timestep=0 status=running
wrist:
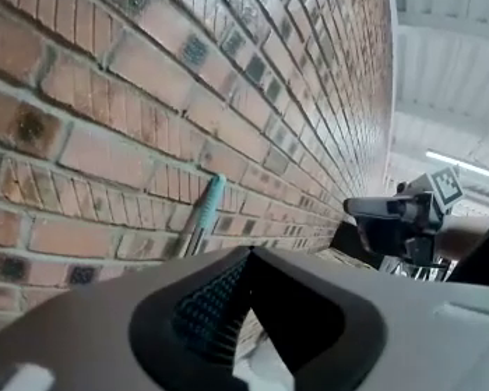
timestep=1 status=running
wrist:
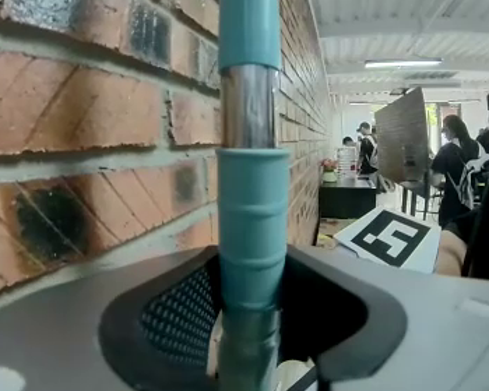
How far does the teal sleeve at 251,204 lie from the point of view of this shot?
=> 0.08 m
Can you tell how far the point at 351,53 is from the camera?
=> 3.03 m
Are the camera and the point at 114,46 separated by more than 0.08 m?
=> yes
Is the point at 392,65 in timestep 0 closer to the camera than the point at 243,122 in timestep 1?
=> no
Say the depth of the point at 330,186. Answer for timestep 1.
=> 1.52 m
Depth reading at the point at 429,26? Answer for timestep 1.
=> 1.60 m
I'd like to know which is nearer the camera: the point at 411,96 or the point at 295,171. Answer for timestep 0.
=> the point at 295,171
